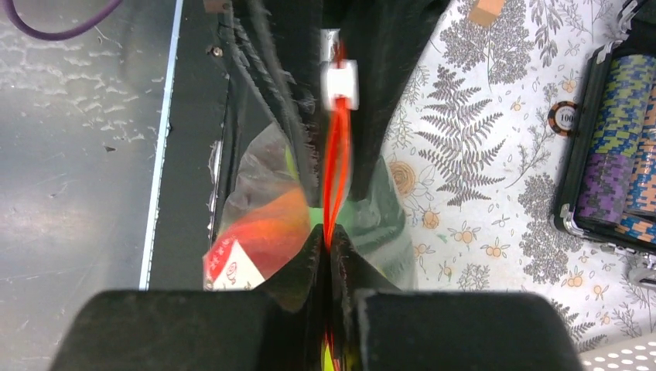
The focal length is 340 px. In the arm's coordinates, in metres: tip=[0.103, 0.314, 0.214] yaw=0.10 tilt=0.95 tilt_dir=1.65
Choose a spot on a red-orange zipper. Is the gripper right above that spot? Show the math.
Red-orange zipper: pixel (336, 166)
Spot straight below the gripper: (325, 221)
Error right in the picture ≈ 0.002 m
Error up in the picture ≈ 0.025 m
Picture right, in the arm's axes = (cos(yaw), sin(yaw)) = (cos(0.10), sin(0.10)) = (0.995, 0.100)
Picture up, in the arm's axes = (-sin(yaw), cos(yaw)) = (-0.100, 0.995)
Move = error right · picture right + error up · picture up = 0.002 · (0.995, 0.100) + 0.025 · (-0.100, 0.995) = (-0.001, 0.025) m
Target = tip + move = (0.103, 0.314) + (-0.001, 0.025) = (0.102, 0.339) m
Length of the move = √((-0.001)² + 0.025²) = 0.025 m
Lined up (within 0.02 m)? 0.025 ≥ 0.02, so no
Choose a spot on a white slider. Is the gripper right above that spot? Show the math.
White slider: pixel (339, 82)
Spot straight below the gripper: (325, 221)
Error right in the picture ≈ 0.002 m
Error up in the picture ≈ 0.050 m
Picture right, in the arm's axes = (cos(yaw), sin(yaw)) = (cos(0.10), sin(0.10)) = (0.995, 0.100)
Picture up, in the arm's axes = (-sin(yaw), cos(yaw)) = (-0.100, 0.995)
Move = error right · picture right + error up · picture up = 0.002 · (0.995, 0.100) + 0.050 · (-0.100, 0.995) = (-0.003, 0.050) m
Target = tip + move = (0.103, 0.314) + (-0.003, 0.050) = (0.100, 0.364) m
Length of the move = √((-0.003)² + 0.050²) = 0.050 m
Lined up (within 0.02 m)? 0.050 ≥ 0.02, so no
